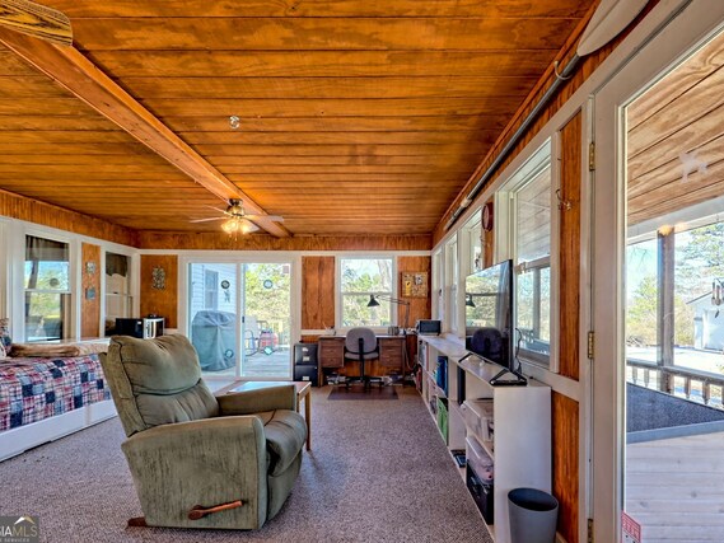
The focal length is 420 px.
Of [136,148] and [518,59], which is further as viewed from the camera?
[136,148]

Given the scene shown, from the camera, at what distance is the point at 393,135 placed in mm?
2700

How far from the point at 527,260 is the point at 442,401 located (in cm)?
166

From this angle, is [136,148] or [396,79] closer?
[396,79]

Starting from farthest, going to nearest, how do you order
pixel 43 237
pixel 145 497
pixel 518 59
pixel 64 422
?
pixel 43 237 → pixel 64 422 → pixel 145 497 → pixel 518 59

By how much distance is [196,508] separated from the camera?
217cm

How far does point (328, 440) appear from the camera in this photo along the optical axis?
3.63 meters

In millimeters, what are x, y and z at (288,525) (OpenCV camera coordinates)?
(-399, 1378, 2279)

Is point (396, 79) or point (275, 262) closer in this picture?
point (396, 79)

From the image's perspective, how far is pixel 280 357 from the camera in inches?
260

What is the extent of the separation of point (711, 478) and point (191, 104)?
2.72 metres

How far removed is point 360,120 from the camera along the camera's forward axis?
2.48 metres

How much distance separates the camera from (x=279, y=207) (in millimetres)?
4722

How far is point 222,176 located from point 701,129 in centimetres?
319

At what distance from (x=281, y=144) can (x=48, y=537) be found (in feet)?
8.39

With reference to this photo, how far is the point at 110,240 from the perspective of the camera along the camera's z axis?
592cm

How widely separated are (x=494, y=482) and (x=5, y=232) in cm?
502

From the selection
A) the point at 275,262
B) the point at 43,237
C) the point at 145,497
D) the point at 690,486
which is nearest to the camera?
the point at 690,486

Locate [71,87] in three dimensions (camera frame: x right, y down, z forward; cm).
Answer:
(-138, -88, 201)

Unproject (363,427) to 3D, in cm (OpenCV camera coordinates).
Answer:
(1, 149, 400)

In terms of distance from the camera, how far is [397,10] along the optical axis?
156 centimetres

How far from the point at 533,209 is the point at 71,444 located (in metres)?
4.09

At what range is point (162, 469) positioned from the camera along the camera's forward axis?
2.17 meters
